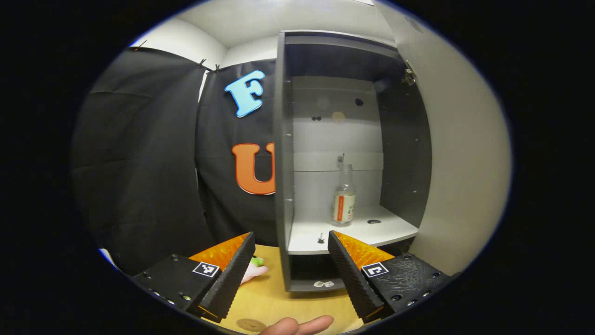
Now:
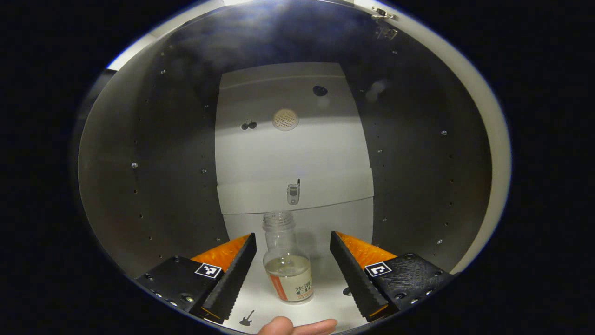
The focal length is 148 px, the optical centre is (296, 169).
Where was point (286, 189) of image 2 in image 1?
[336, 158]
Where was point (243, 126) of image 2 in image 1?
[313, 118]
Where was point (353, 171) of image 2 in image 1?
[372, 153]
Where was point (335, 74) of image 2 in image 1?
[368, 91]
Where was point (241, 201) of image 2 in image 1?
[308, 163]
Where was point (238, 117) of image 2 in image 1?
[309, 112]
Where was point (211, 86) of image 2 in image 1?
[291, 87]
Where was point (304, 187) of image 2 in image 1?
[346, 158]
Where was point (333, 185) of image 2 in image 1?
[361, 159]
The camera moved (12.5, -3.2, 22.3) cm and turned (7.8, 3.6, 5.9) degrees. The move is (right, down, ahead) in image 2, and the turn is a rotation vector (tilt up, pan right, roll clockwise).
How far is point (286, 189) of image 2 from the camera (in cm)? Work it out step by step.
Match in image 1: (336, 158)
Lens distortion: small
Without the rotation = (336, 158) rotated by (-7.8, -3.6, -5.9) degrees = (326, 175)
Parallax in x = 326 − 286 = 40 px
Pixels from centre = 326 − 296 = 30 px
Depth = (focal length × move right − pixels from centre × move ahead) ÷ parallax = (148 × 12.5 − 30 × 22.3) ÷ 40 = (1850 − 669) ÷ 40 = 1181 ÷ 40 = 29.5 cm
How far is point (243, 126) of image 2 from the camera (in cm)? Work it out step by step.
Match in image 1: (313, 118)
Lens distortion: too large to triangulate
Depth ≈ 30.1 cm
